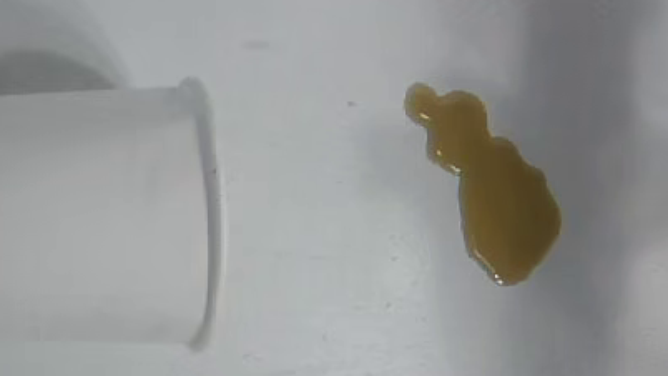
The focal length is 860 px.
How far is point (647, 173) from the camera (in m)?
0.358
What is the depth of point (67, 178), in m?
0.232
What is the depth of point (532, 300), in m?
0.333
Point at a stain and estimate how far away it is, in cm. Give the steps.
Location: (512, 218)
Endpoints: (452, 91), (531, 271)
Apparent size = sqrt((531 - 452)^2 + (271 - 91)^2) = 197 px
Physical size ≈ 7.4 cm
Depth = focal length * physical size / apparent size = 860 * 7.4 / 197 = 32.3 cm
